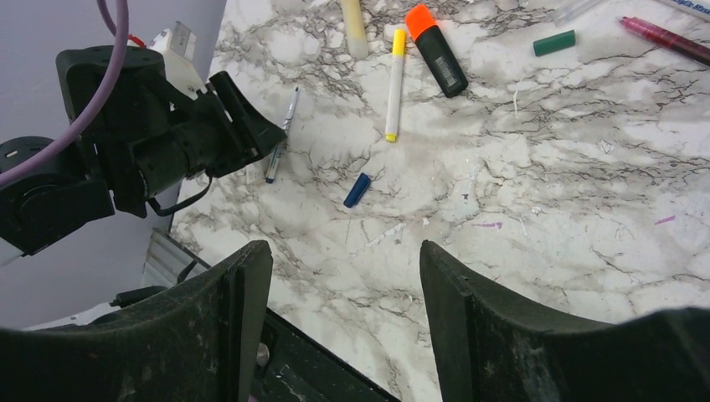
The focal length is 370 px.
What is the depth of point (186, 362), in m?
0.076
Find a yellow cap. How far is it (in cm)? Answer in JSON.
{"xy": [400, 35], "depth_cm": 38.9}
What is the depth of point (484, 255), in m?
0.322
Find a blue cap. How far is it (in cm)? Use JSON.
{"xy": [363, 182], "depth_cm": 40.0}
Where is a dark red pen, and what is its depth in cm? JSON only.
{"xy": [640, 27], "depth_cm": 26.4}
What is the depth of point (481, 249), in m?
0.324
